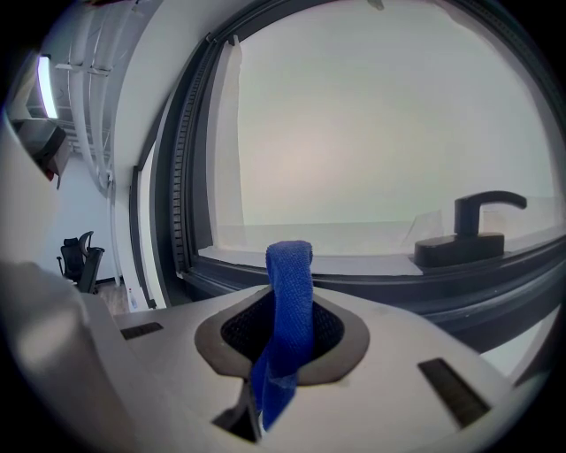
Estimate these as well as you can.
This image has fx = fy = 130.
(1) Who's farther from the camera here, the blue cloth at <288, 306> or the point at <242, 267>?
Solution: That would be the point at <242, 267>.
(2) Does the point at <316, 113> lie farther from the camera than the point at <388, 119>? Write 1 for yes and 0 for no.
Solution: 1
(3) The point at <403, 163> — depth? A rough figure will do.
Solution: Approximately 113 millimeters.
(4) I'd like the distance from the camera to the point at <201, 155>. A rough figure will do.
Solution: I'd say 236 millimeters.
